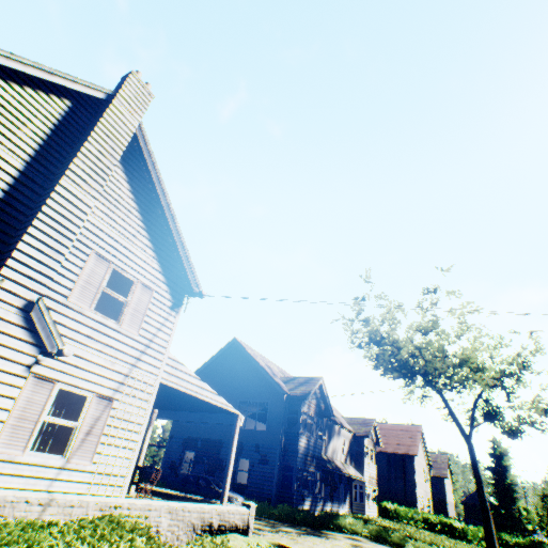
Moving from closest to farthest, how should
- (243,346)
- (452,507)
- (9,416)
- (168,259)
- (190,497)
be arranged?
(9,416) < (168,259) < (190,497) < (243,346) < (452,507)

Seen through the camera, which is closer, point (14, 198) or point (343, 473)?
point (14, 198)

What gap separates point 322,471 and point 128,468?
2297cm

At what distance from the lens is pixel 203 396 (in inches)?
500

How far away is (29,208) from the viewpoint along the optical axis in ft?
27.3

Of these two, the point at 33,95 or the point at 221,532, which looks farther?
the point at 221,532

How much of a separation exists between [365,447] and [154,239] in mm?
36543

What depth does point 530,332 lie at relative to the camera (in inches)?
1320

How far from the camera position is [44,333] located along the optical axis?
758cm

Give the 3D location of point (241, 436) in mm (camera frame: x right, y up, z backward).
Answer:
(-2347, -11697, -24950)

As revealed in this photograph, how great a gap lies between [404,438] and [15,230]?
168 ft

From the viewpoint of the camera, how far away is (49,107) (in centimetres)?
913

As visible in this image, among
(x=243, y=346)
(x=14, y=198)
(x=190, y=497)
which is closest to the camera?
(x=14, y=198)

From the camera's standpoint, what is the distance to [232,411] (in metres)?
14.3

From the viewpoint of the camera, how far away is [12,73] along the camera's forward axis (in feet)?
27.5

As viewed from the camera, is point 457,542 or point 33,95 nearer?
point 33,95

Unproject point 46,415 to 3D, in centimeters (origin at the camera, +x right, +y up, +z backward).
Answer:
(-537, -332, -802)

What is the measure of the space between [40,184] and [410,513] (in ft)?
149

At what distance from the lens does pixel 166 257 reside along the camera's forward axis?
476 inches

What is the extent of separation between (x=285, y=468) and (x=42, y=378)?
63.7ft

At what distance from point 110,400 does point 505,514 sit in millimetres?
66287

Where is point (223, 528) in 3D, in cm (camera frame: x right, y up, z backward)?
(-180, -903, -1237)

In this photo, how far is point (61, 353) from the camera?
7.73m
